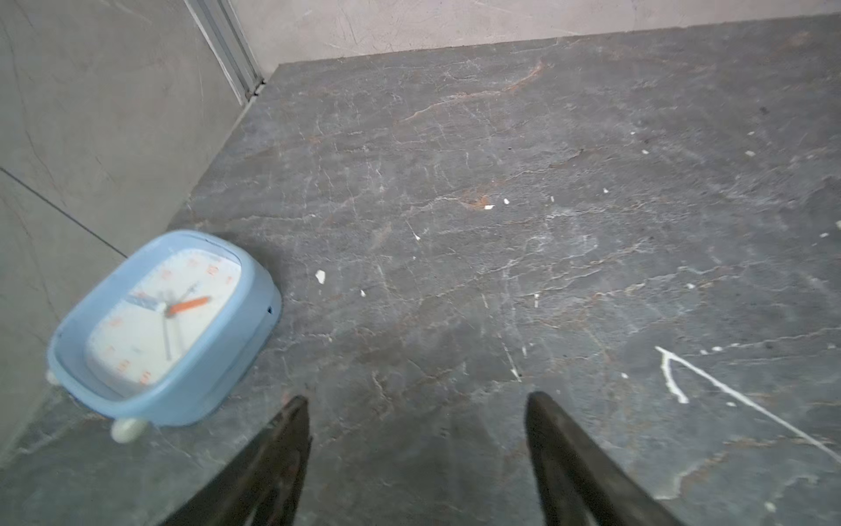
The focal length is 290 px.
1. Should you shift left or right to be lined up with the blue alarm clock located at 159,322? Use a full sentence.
To center on the blue alarm clock located at 159,322, the arm must translate left.
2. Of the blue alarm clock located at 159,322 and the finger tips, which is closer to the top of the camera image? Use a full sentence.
The blue alarm clock located at 159,322 is nearer the top of the camera image than the finger tips.
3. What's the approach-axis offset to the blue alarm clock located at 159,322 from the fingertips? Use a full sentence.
In the pointing direction, the distance still to close between the jaws and the blue alarm clock located at 159,322 is 6.5cm.
